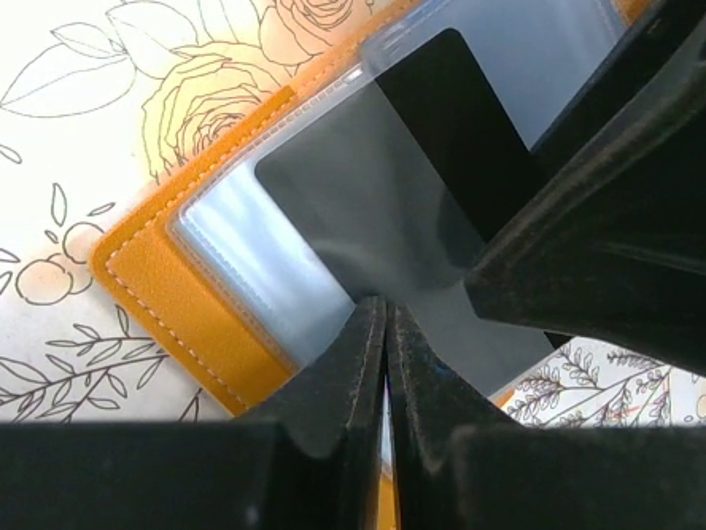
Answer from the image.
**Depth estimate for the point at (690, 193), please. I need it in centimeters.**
8.9 centimeters.

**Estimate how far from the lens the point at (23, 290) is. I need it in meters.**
0.123 meters.

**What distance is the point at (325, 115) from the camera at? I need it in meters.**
0.136 meters.

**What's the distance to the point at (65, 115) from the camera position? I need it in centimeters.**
12.4 centimeters.

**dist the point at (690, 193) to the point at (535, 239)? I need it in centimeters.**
2.8 centimeters.

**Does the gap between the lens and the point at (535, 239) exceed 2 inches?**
Yes.

